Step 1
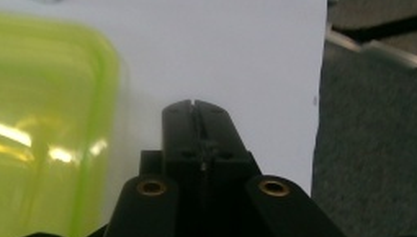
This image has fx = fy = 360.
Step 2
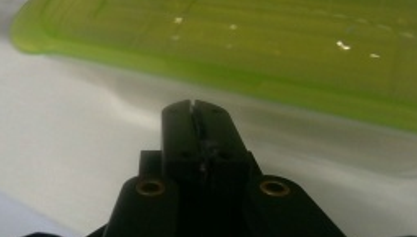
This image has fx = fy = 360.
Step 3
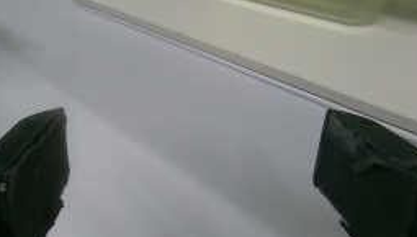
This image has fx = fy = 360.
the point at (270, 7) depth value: 10.9 inches
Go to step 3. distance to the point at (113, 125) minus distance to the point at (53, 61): -2.2 inches
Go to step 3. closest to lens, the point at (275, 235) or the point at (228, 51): the point at (275, 235)
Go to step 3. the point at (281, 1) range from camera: 10.5 inches
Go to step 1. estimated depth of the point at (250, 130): 7.9 inches
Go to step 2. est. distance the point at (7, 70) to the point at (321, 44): 6.1 inches
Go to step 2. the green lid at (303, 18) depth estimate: 6.3 inches
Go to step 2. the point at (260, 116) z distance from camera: 5.4 inches
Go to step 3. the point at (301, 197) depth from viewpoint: 7.5 inches
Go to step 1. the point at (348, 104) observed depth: 43.8 inches
